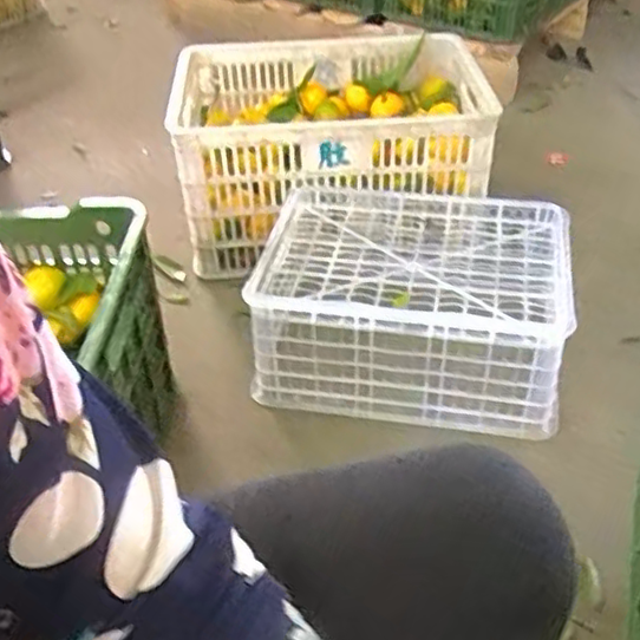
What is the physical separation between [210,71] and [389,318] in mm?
700

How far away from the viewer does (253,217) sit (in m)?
1.207

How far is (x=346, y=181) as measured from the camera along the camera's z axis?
1162 millimetres

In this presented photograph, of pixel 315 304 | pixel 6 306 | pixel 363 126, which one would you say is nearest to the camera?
pixel 6 306

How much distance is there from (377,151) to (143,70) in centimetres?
135.4

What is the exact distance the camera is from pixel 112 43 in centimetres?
226.5

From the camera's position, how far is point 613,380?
110.1cm

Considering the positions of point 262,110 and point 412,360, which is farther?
point 262,110

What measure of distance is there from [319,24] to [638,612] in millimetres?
1640

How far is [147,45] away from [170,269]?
1.243 metres

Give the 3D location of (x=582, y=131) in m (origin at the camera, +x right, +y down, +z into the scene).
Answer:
(0.597, -0.428, 1.694)

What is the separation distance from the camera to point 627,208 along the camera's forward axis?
1.471 meters

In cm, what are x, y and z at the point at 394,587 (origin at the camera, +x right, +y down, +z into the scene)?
(3.7, 13.3, 36.9)

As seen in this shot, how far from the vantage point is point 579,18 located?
2.107 metres

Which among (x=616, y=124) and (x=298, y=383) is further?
(x=616, y=124)

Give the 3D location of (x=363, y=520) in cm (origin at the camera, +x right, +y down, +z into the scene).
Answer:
(2.2, 10.4, 38.7)

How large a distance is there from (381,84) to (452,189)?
12.15 inches

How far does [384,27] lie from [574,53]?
548 mm

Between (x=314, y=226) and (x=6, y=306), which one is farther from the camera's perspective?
(x=314, y=226)

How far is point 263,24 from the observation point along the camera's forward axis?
2004 millimetres

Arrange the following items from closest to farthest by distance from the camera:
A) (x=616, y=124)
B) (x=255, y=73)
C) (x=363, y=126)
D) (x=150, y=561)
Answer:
(x=150, y=561) → (x=363, y=126) → (x=255, y=73) → (x=616, y=124)

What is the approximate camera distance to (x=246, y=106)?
1397 mm

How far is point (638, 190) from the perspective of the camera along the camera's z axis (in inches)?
59.14
